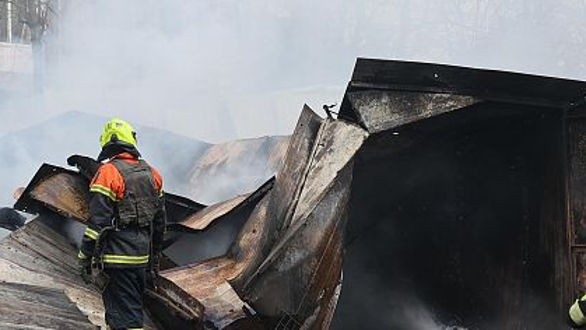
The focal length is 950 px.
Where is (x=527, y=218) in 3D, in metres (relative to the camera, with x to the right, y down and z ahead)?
(2.13, 0.49, 8.81)

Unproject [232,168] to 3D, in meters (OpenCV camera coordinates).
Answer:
(-0.63, 0.04, 9.98)

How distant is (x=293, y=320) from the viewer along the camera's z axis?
6.95m

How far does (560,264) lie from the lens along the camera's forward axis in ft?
26.8

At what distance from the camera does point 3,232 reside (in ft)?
34.4

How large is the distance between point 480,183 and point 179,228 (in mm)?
3003

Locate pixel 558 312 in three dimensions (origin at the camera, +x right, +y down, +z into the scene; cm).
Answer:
(228, 127, 832)

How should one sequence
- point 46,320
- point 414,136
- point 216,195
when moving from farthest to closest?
point 216,195, point 414,136, point 46,320

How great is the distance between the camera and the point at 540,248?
8.62 m

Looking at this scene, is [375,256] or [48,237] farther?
[375,256]

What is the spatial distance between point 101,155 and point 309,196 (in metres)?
1.61

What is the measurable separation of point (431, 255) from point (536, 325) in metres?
1.29

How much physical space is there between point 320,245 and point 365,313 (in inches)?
116

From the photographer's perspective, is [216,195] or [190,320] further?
[216,195]

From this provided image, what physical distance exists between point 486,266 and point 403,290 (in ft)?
2.94

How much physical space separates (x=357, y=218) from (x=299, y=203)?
8.07 ft

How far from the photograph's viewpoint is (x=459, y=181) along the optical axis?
9226 millimetres

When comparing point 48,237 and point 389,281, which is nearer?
point 48,237

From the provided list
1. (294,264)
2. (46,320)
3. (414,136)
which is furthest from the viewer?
(414,136)

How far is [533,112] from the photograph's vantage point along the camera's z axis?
8.19 meters

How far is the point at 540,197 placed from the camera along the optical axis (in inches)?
338

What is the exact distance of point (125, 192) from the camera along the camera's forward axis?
670cm

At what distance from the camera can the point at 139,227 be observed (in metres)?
6.75
